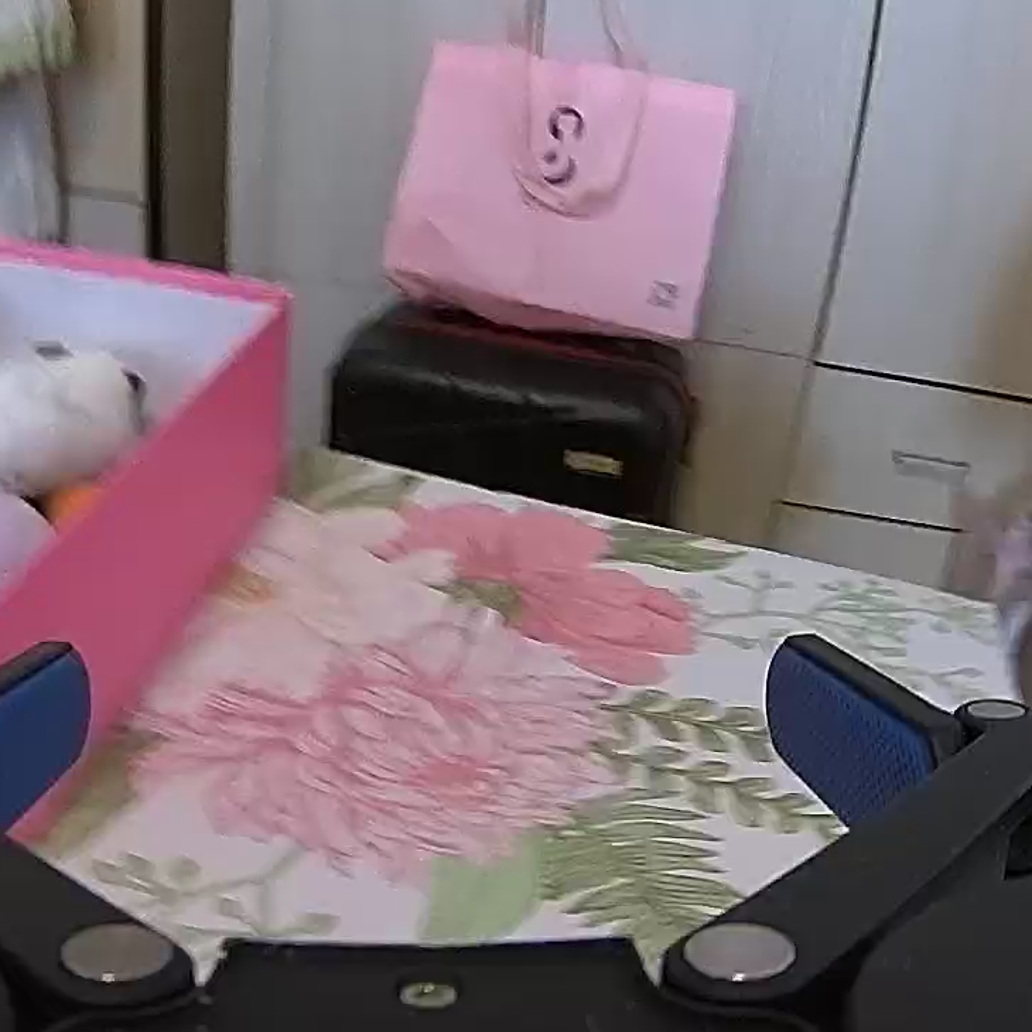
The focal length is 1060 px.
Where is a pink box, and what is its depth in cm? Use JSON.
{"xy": [122, 580], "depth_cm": 37.9}
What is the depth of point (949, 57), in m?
0.965
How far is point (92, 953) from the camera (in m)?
0.056
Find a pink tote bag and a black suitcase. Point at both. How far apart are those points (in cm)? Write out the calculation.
Pink tote bag: pixel (561, 190), depth ≈ 101.3 cm
Black suitcase: pixel (577, 420), depth ≈ 99.6 cm
Gap in the image plane ≈ 22.5 cm
Depth gap = 101.3 − 99.6 = 1.7 cm
Straight-line distance = √(gap in the image plane² + depth gap²) = √(22.5² + 1.7²) = 22.6 cm
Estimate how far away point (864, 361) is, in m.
1.137
